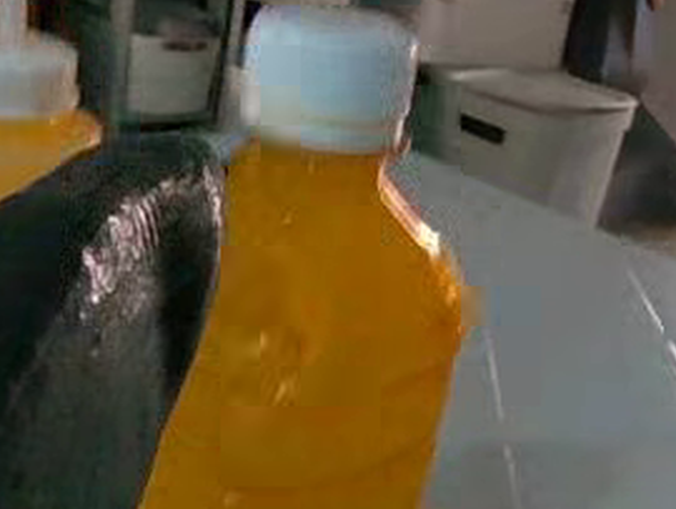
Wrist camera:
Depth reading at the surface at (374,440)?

17.2 cm

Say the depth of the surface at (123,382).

7.8 cm

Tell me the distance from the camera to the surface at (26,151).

22.6 cm

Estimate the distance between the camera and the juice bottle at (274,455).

16.8 cm

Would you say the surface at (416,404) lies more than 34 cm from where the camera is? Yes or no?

no

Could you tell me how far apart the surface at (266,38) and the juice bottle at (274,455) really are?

6.5 cm

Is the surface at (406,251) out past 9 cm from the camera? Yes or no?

yes

